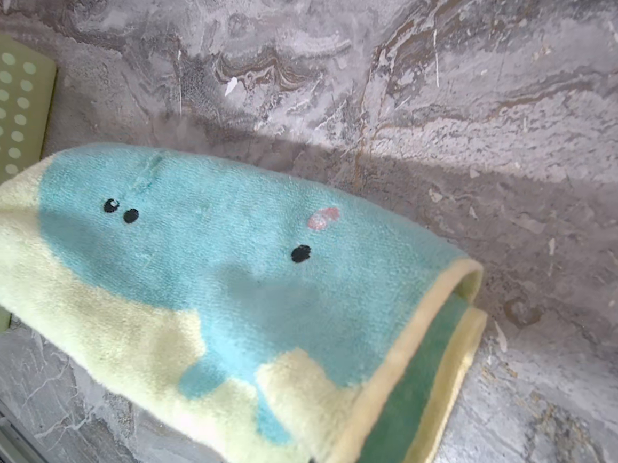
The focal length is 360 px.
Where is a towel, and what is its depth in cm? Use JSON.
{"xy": [254, 302], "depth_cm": 13.9}
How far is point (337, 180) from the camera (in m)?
0.200
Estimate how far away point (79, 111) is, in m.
0.327
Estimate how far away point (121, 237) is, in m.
0.182
